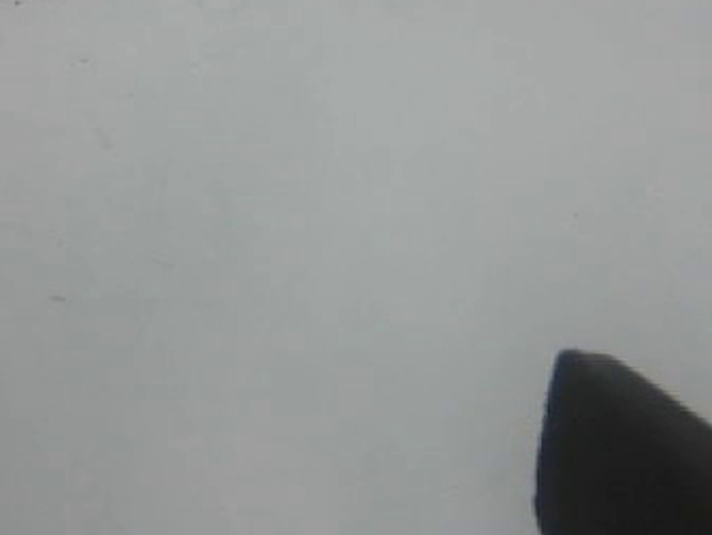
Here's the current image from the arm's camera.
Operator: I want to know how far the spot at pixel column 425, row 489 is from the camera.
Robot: roughly 15.0 inches
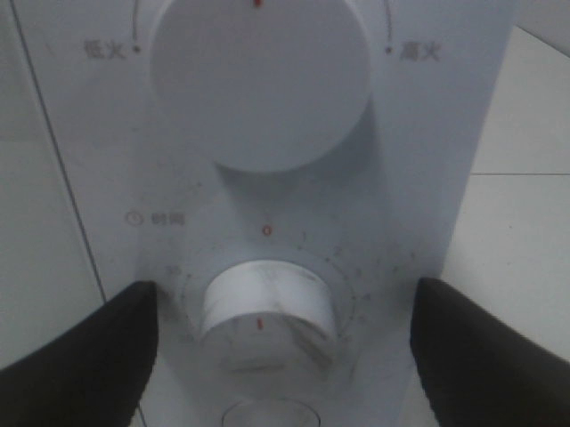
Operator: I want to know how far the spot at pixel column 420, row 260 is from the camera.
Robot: roughly 4.6 inches
